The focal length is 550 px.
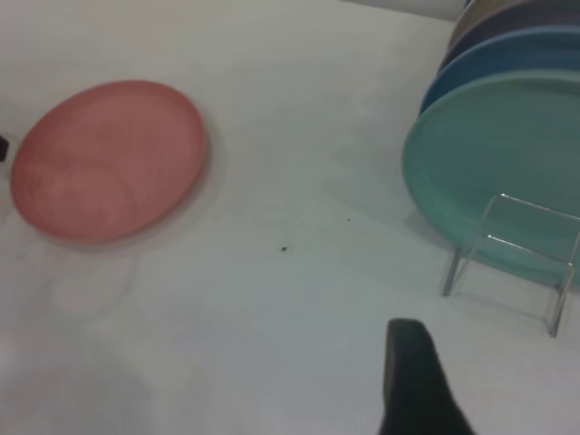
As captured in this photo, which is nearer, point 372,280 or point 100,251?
point 372,280

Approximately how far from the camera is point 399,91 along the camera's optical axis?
0.598 metres

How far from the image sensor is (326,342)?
460mm

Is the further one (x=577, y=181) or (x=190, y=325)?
(x=190, y=325)

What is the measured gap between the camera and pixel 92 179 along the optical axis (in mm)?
591

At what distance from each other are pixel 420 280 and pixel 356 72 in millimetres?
266

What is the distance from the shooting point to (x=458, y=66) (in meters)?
0.385

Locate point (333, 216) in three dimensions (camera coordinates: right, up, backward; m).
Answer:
(0.046, 0.006, -0.526)

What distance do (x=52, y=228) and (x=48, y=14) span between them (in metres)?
0.383

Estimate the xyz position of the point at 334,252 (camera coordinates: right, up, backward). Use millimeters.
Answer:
(45, -28, -505)

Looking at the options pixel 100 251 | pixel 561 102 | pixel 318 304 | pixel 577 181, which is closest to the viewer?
pixel 561 102

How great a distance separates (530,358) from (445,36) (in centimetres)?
37.6

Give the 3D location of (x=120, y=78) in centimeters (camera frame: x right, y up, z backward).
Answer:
(-20.1, 17.6, -68.0)

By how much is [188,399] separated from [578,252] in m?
0.329

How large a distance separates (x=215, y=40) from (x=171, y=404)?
44.5cm

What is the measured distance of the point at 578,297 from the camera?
450mm

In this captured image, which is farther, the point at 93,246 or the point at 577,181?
the point at 93,246

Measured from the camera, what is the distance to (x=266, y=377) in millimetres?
452

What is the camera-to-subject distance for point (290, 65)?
0.647m

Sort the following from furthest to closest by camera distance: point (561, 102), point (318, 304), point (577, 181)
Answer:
point (318, 304)
point (577, 181)
point (561, 102)

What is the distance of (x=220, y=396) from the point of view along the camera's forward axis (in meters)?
0.450

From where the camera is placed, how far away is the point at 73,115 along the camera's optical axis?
2.115 feet

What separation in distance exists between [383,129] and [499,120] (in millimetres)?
210
